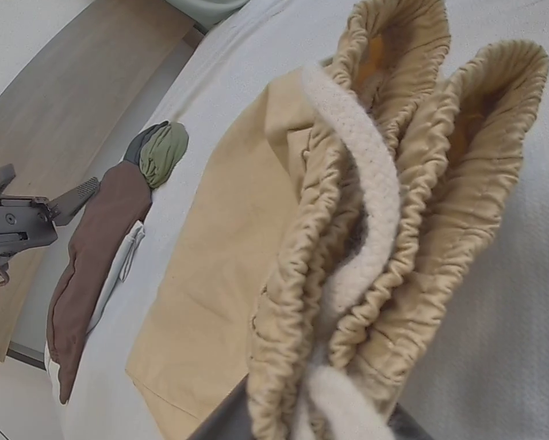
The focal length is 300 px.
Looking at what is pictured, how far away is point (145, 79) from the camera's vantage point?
1.061 metres

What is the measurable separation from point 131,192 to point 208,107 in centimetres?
19.4

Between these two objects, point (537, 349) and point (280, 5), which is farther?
point (280, 5)

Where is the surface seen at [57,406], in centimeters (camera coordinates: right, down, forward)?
(-39.1, 32.6, 41.5)

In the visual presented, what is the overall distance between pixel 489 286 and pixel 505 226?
24 mm

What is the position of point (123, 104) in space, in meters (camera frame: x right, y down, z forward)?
(-0.559, -0.416, 1.001)

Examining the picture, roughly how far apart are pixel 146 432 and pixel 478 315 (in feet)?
0.793

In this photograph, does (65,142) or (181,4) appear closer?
(65,142)

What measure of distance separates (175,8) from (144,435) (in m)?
1.518

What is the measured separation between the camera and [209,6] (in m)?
1.055

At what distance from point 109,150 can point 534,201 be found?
1133 mm

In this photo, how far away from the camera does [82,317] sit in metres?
0.411

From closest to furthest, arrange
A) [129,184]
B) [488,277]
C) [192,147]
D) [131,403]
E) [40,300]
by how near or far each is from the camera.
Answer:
[488,277], [131,403], [192,147], [129,184], [40,300]

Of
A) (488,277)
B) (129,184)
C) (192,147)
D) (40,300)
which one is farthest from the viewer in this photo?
(40,300)

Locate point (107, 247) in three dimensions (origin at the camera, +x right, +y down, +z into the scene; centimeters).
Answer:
(-26.2, 4.4, 43.9)

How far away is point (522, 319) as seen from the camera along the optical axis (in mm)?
74

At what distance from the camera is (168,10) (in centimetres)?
113.7

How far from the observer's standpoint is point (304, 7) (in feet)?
1.387

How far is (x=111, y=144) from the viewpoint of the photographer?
972 mm

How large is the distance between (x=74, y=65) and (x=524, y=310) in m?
1.274

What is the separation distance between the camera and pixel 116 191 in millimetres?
517

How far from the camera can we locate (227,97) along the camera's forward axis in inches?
17.00

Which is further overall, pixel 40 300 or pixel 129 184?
pixel 40 300
